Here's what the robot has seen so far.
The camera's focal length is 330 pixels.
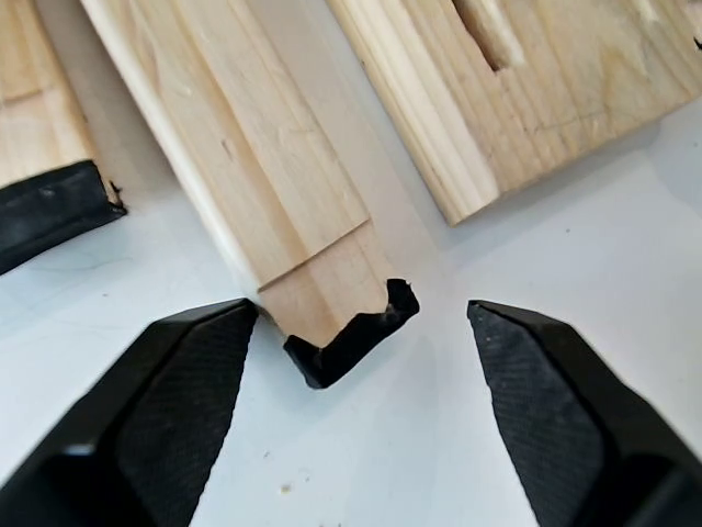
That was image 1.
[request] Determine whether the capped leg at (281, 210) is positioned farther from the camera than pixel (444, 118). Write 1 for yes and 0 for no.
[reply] 0
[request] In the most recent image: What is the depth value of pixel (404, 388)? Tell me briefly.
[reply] Roughly 116 millimeters.
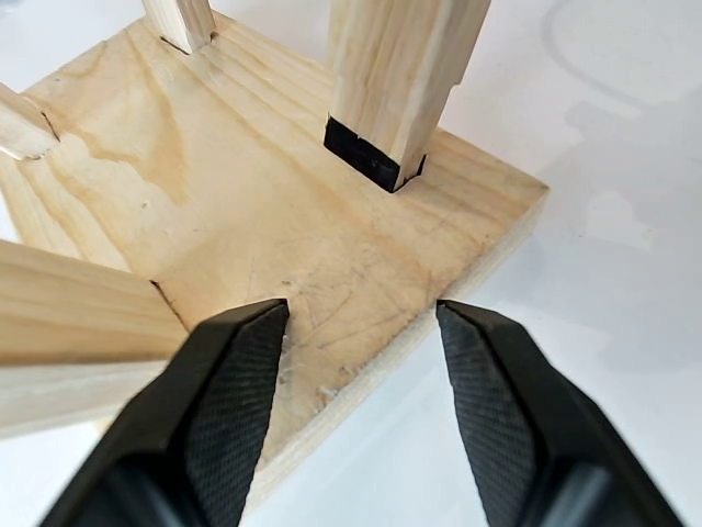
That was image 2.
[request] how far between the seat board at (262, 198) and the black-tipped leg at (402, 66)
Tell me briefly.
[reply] The distance is about 67 millimeters.
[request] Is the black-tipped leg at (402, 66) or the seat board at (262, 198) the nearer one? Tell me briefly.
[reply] The black-tipped leg is closer.
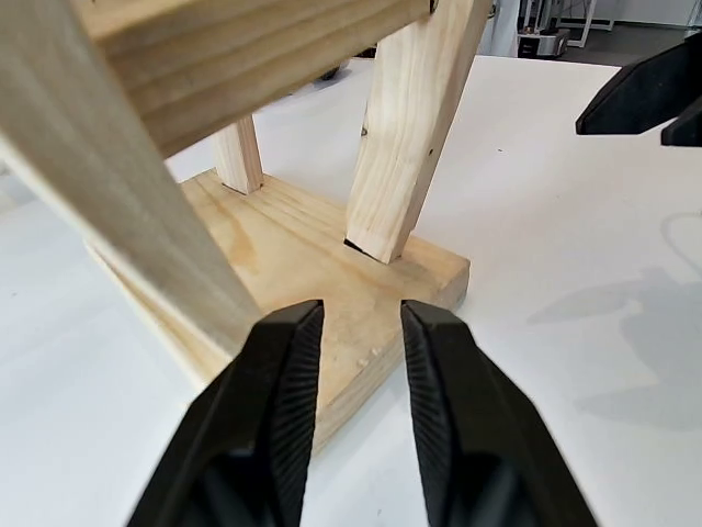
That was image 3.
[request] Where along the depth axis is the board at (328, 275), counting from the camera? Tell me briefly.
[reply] I'd say 184 millimeters.
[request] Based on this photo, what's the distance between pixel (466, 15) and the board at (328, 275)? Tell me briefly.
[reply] Around 123 millimeters, point to point.
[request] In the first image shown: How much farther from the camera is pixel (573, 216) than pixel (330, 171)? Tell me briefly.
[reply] Close to 44 millimeters.
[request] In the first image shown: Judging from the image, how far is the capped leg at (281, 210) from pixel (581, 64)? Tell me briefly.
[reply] It's about 128 millimeters.
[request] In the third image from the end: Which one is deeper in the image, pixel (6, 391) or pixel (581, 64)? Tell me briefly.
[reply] Pixel (581, 64) sits farther back.
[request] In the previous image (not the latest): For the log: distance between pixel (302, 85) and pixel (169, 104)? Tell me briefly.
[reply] That's roughly 68 millimeters.
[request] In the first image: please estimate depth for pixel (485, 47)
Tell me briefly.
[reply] 125 millimeters from the camera.
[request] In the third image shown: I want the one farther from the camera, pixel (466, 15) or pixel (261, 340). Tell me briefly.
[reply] Pixel (466, 15) is the more distant one.
